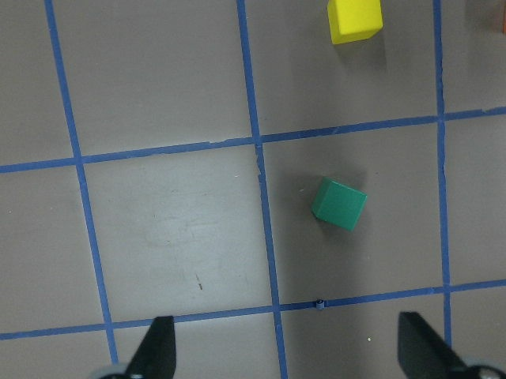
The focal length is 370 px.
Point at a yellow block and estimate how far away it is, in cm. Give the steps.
Location: (356, 20)
Opposite edges: (329, 22), (381, 16)
Size in pixels = sqrt((381 - 329)^2 + (22 - 16)^2) = 52 px
Actual size: about 5.9 cm
Depth = focal length * actual size / size in pixels = 370 * 5.9 / 52 = 42.0 cm
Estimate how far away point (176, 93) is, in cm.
46.9
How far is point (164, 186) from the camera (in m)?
0.491
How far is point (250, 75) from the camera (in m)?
0.465
